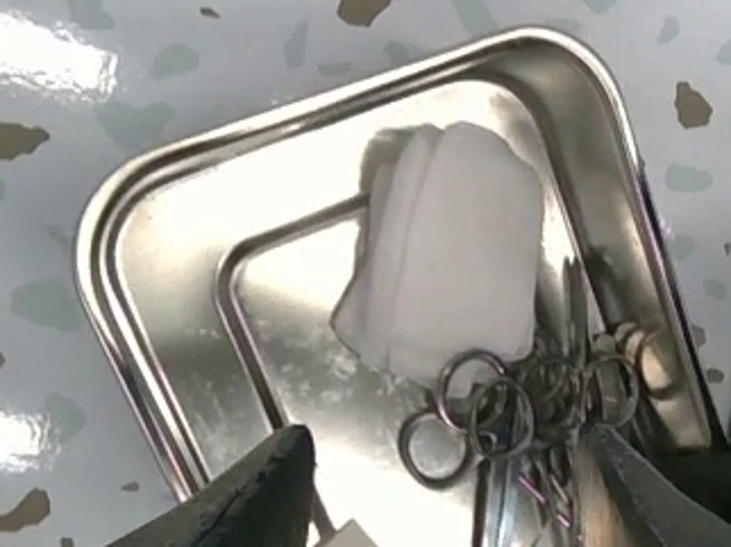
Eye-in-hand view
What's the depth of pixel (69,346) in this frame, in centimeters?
28.1 centimeters.
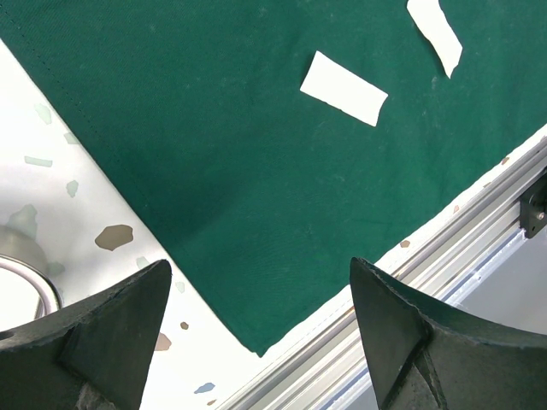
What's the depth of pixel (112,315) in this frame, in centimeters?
9.3 centimeters.
